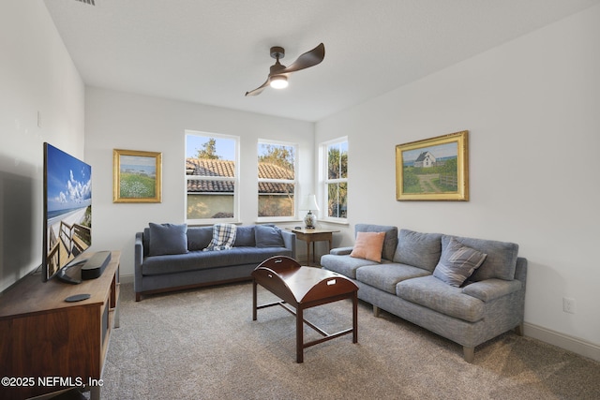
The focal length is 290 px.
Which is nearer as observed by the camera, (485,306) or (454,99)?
(485,306)

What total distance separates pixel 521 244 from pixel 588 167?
783 mm

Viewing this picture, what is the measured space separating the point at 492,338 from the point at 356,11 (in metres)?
2.92

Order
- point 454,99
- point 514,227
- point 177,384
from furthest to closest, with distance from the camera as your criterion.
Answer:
point 454,99 > point 514,227 > point 177,384

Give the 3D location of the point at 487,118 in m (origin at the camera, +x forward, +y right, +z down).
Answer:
(2.88, 1.85, -0.81)

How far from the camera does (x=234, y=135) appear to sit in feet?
16.0

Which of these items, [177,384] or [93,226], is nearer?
[177,384]

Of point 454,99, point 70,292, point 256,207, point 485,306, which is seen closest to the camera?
point 70,292

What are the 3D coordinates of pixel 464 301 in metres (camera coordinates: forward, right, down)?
(2.21, 1.24, 0.77)

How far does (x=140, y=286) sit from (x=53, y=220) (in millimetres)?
2064

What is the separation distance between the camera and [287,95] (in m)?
4.13

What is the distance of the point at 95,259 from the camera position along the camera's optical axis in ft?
7.33

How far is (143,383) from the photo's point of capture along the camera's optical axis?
189 cm

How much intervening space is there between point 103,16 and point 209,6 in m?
0.92

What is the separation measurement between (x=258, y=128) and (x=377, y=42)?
276 centimetres

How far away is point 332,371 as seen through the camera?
2.03m

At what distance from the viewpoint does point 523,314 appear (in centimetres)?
261

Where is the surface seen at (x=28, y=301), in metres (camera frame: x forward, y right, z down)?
(1.45, -1.34, 0.50)

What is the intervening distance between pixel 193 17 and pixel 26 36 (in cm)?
112

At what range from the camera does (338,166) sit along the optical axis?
5.17 meters

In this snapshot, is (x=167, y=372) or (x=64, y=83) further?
(x=64, y=83)

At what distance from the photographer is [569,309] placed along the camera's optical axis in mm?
2354

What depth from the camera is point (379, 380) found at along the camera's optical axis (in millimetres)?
1925
